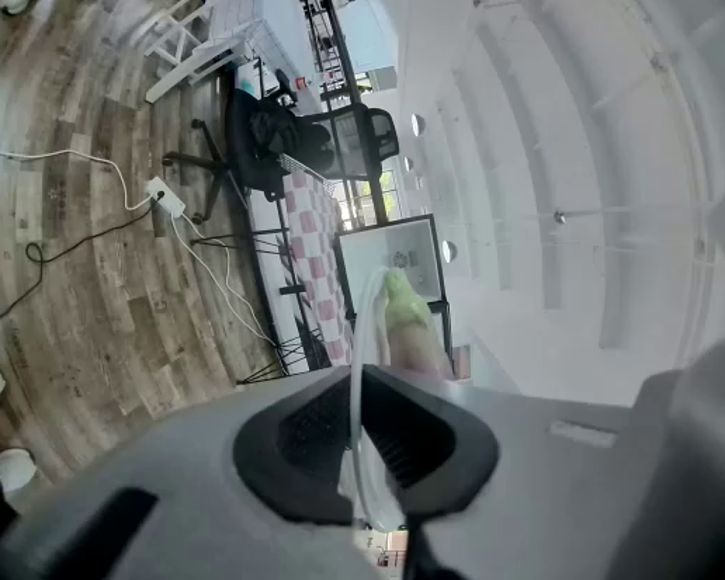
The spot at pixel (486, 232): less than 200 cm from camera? no
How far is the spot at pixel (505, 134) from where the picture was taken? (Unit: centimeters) Roughly 312 cm from the viewpoint.
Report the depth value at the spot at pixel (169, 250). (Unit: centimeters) Its depth is about 87 cm.
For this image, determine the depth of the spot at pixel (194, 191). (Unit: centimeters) Its depth is about 102 cm.
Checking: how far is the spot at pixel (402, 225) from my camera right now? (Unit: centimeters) 101 cm, roughly.
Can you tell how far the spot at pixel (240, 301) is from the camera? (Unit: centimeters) 141 cm or so.
